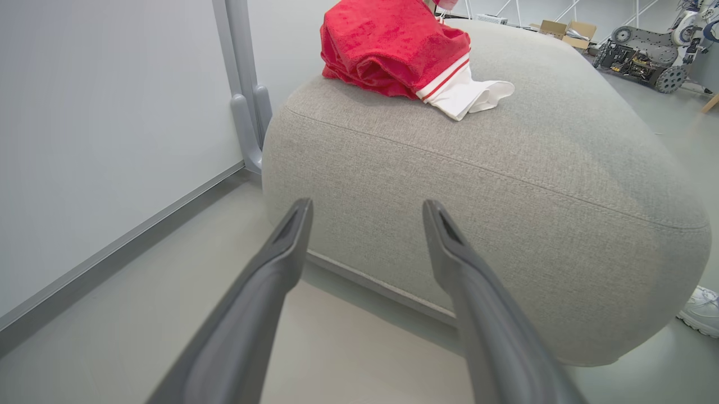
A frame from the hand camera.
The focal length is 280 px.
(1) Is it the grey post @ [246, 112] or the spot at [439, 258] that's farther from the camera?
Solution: grey post @ [246, 112]
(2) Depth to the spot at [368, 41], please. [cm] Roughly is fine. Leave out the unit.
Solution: 30
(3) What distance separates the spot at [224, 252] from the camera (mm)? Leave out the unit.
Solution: 553
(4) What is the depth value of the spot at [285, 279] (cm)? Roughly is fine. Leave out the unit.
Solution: 8
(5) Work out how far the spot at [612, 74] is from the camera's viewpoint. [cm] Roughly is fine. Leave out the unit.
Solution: 186
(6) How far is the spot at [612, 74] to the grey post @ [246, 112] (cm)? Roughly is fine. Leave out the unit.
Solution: 250
